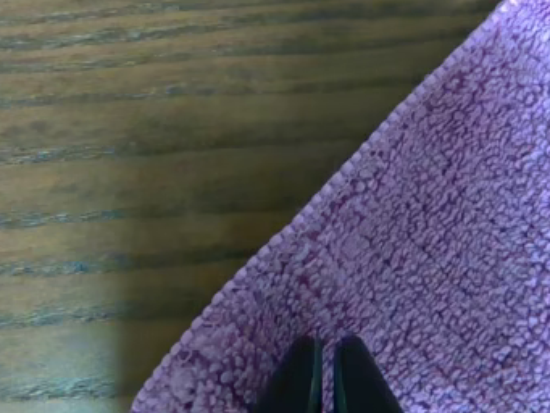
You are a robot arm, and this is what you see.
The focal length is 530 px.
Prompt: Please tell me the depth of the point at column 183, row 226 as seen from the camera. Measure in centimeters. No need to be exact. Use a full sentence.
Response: Looking through the camera, the point at column 183, row 226 is about 11 cm away.

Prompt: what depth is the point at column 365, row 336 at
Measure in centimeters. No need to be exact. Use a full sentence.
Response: The point at column 365, row 336 has a depth from the camera of 10 cm.

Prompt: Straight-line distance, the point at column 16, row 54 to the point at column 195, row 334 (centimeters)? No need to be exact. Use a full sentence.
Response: The vector from the point at column 16, row 54 to the point at column 195, row 334 has a length of 7 cm.

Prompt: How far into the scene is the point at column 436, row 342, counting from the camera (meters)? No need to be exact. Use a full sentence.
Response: The point at column 436, row 342 appears at a camera distance of 0.10 m.

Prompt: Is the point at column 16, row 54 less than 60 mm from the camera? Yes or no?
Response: No.

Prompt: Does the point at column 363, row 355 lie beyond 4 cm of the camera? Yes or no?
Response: Yes.

